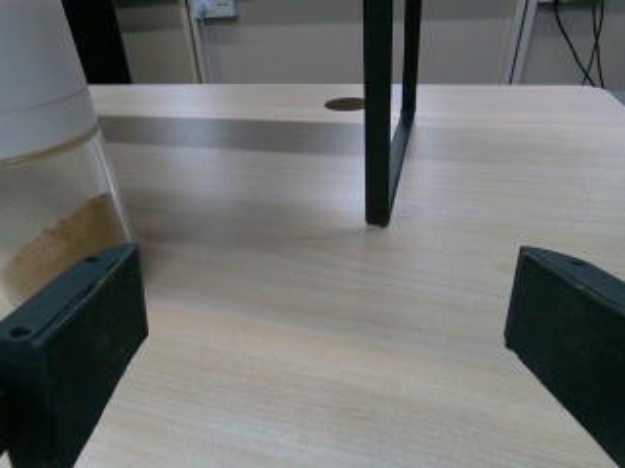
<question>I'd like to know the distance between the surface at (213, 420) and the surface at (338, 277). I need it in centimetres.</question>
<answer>Just about 11.4 cm.</answer>
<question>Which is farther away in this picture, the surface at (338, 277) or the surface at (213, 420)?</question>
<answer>The farther one is the surface at (338, 277).</answer>
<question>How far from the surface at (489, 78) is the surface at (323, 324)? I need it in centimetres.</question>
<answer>It's about 120.5 cm.</answer>
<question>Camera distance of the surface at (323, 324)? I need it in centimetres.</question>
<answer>Its depth is about 22.9 cm.</answer>
